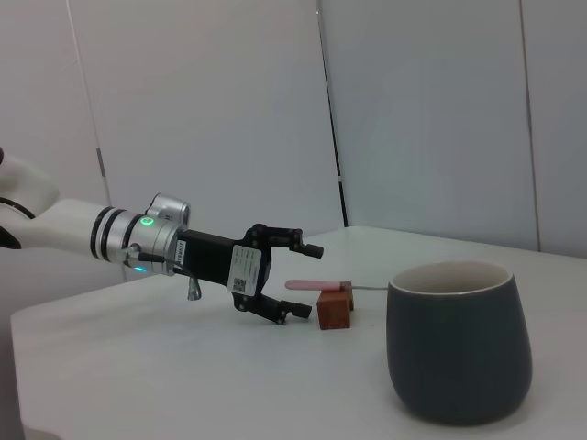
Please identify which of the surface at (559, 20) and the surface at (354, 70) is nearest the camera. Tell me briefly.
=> Pretty sure it's the surface at (559, 20).
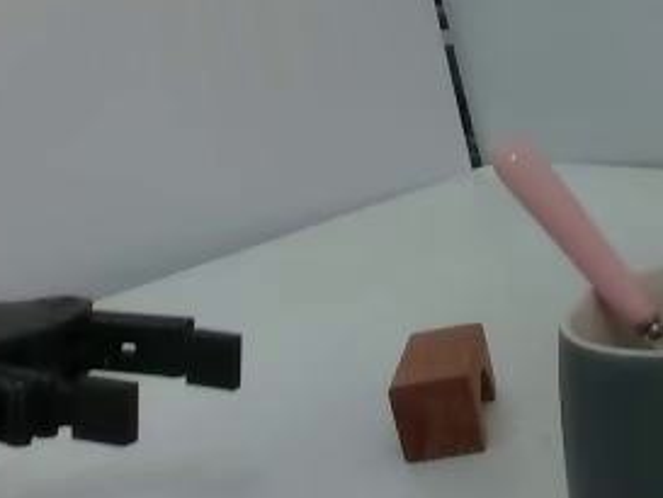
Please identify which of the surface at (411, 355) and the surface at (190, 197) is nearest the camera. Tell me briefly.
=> Pretty sure it's the surface at (411, 355).
